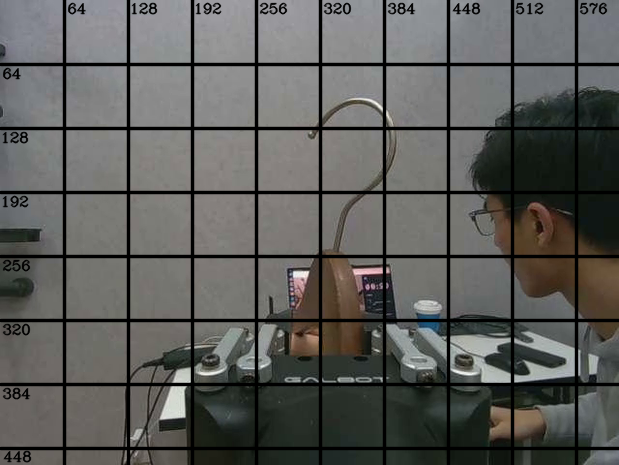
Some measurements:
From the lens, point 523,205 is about 1.6 ft away.
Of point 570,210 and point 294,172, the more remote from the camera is point 294,172.
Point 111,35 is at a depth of 3.9 ft.
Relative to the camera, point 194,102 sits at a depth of 4.1 ft.
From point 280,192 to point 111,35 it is 2.4 ft.
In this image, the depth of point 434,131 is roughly 4.6 ft.
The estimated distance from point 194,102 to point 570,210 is 3.7 ft.
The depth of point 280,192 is 4.3 ft.
